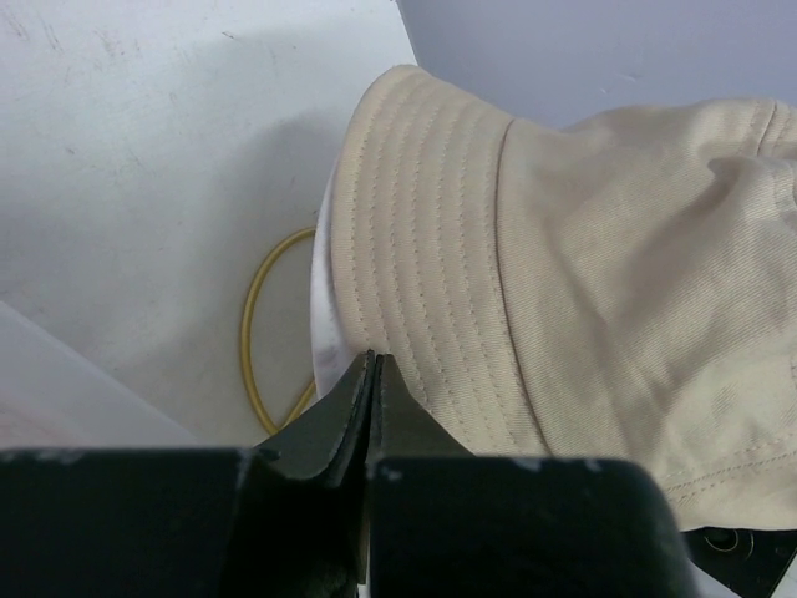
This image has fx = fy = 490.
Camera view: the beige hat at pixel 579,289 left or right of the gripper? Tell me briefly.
With the gripper as reference, the beige hat at pixel 579,289 sits to the right.
